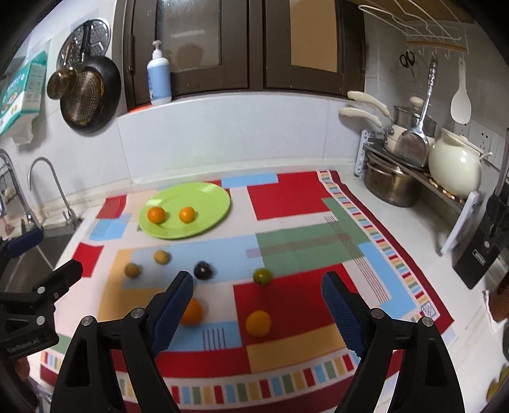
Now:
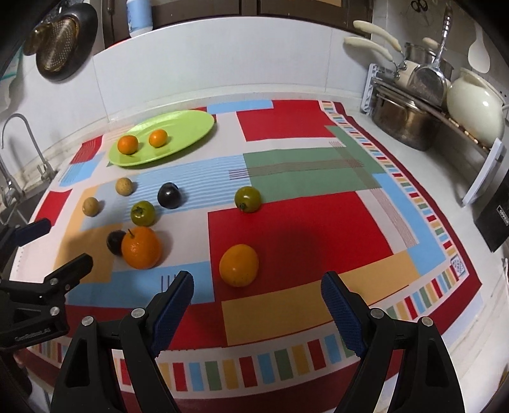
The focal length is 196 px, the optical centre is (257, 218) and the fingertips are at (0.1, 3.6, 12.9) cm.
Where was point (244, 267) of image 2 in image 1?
[261, 324]
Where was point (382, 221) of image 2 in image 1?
[361, 285]
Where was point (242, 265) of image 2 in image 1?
[260, 322]
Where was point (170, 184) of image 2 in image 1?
[204, 262]
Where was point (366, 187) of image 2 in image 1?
[351, 257]
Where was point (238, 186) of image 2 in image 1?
[253, 264]
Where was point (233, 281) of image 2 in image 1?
[254, 333]
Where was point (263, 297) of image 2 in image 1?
[275, 342]
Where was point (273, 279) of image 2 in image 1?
[280, 331]
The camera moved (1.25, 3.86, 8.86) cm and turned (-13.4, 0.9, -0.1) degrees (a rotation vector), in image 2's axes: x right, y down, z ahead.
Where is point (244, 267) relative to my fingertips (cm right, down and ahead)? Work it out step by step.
Same point in image 1: (261, 324)
Lens distortion: too large to triangulate
Depth ≈ 14.2 cm
Right of the camera = (x - centre x) * depth / focal length = (244 - 257) * 14.2 / 196 = -0.9 cm
Down from the camera = (y - centre y) * depth / focal length = (267 - 218) * 14.2 / 196 = 3.5 cm
Offset = (right, down, depth) - fingertips = (-0.9, 3.5, 14.2) - (0.1, 3.6, 12.9) = (-1.0, -0.1, 1.3) cm
Between the fingers? maybe
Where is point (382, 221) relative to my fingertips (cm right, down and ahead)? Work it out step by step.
Same point in image 1: (361, 285)
Lens distortion: large, but it has little effect on this depth
Corrected for the turn = (361, 285) rotated by (13.4, -0.9, 0.1) degrees = (352, 237)
Parallax in x = 352 - 382 = -30 px
Pixels from centre = 352 - 257 = 95 px
Depth = (focal length * move right - pixels from centre * move ahead) / parallax = (196 * 1.25 - 95 * 8.86) / (-30) = (245 - 841.7) / (-30) = -596.7 / (-30) = 19.9 cm
Right of the camera ≈ 14.8 cm
Down from the camera ≈ 0.3 cm
Offset = (right, down, depth) - fingertips = (14.8, 0.3, 19.9) - (0.1, 3.6, 12.9) = (14.7, -3.3, 7.0) cm
Between the fingers? no
